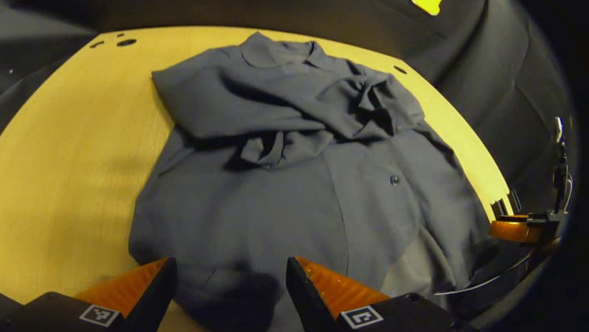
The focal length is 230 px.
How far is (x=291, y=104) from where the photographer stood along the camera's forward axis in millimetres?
270

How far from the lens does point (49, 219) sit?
0.124 meters

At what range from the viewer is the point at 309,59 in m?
0.454

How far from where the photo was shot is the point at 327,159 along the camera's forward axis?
10.69 inches

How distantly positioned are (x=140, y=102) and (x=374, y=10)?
28.01 inches

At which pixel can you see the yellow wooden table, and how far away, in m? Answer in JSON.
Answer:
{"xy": [62, 184], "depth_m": 0.152}

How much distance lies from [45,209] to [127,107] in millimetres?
197

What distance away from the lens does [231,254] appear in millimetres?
173

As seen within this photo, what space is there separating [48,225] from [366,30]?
906mm

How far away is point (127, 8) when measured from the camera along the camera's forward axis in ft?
1.118

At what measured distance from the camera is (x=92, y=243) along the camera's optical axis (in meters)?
0.136

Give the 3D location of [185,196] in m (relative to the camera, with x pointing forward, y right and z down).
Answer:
(0.195, -0.101, 0.033)

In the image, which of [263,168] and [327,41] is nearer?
[263,168]

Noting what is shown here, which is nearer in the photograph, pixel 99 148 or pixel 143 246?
pixel 143 246

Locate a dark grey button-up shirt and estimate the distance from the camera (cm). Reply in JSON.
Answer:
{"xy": [277, 184], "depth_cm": 23.0}

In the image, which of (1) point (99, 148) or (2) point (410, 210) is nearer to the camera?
(1) point (99, 148)

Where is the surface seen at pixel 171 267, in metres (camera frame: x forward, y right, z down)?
(0.113, -0.071, 0.072)

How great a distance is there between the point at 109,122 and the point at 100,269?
214mm

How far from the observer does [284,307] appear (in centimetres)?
15.4
